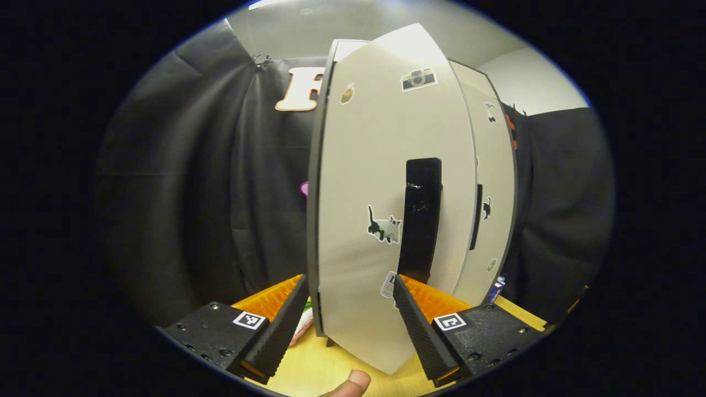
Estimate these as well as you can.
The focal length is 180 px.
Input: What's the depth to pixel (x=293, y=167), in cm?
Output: approx. 63 cm
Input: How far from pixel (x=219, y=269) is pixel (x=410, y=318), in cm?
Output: approx. 62 cm
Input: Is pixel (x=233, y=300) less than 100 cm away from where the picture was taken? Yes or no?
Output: yes
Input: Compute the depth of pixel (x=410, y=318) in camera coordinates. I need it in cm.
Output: approx. 8 cm
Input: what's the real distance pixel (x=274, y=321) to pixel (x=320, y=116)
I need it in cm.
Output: approx. 33 cm
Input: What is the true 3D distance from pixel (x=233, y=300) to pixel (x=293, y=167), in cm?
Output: approx. 64 cm
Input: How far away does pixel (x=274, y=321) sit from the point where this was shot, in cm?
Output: approx. 7 cm
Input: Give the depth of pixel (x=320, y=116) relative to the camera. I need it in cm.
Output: approx. 29 cm
